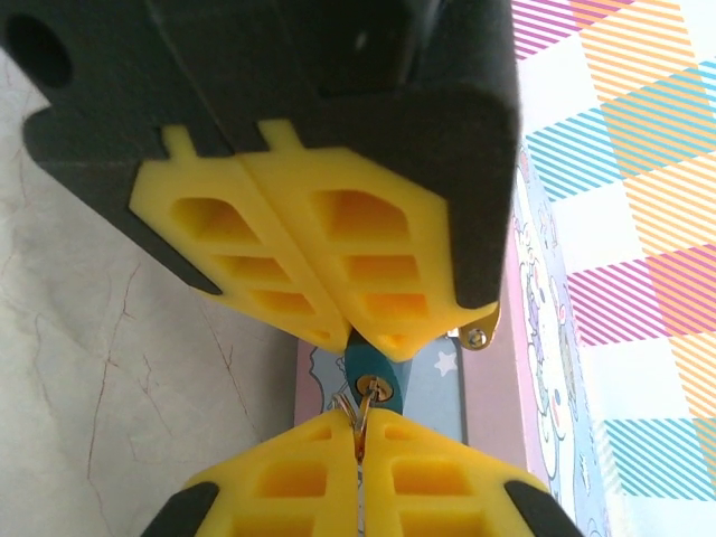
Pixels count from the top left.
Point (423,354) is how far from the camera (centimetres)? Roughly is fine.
12 cm.

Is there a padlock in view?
Yes.

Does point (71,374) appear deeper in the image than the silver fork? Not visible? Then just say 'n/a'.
n/a

